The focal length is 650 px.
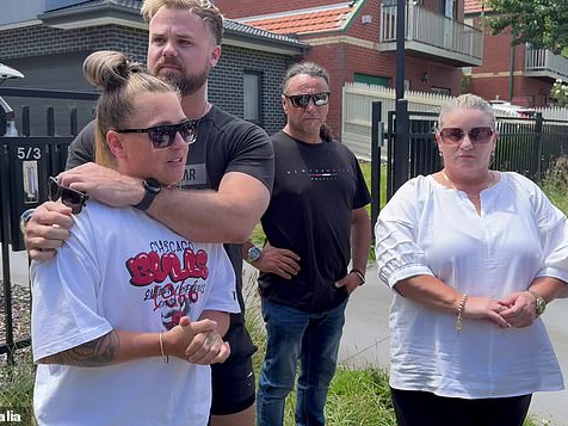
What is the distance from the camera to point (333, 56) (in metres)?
17.0

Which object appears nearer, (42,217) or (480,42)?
(42,217)

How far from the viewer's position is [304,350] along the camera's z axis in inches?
130

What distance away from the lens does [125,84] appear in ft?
5.53

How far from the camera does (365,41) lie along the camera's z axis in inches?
698

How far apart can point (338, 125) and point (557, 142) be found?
5483 millimetres

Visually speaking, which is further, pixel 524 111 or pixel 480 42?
pixel 480 42

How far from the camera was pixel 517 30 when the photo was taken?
869 inches

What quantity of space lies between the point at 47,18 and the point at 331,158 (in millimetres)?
11826

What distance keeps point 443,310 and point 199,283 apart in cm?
105

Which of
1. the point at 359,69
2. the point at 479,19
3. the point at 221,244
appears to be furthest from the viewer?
the point at 479,19

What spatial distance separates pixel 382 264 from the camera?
2.54 m

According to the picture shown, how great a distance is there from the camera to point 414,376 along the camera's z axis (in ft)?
8.22

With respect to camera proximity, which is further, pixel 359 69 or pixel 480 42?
pixel 480 42

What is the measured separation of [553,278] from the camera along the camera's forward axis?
244cm

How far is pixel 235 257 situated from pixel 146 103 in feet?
2.72

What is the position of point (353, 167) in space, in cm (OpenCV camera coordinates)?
(37, -24, 347)

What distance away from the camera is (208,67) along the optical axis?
2.23 metres

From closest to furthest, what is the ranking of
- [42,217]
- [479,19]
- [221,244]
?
[42,217]
[221,244]
[479,19]

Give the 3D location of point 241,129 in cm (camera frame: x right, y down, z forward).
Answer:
(-14, -28, 221)

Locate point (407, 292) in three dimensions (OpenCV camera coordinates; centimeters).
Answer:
(46, 30, 247)

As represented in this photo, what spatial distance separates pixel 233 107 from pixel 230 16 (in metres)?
7.21

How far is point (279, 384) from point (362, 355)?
5.09ft
